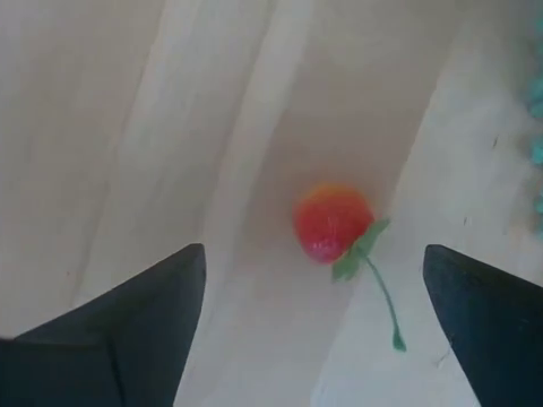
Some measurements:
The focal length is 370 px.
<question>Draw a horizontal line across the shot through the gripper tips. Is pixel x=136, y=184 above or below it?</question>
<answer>Above.</answer>
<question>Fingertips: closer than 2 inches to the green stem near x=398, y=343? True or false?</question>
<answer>False.</answer>
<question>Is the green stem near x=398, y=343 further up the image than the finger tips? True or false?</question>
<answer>False.</answer>
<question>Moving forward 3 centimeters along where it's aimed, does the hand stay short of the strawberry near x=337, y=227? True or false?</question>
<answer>False.</answer>
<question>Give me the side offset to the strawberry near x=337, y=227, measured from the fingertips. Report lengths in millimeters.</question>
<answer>Right by 11 millimeters.</answer>
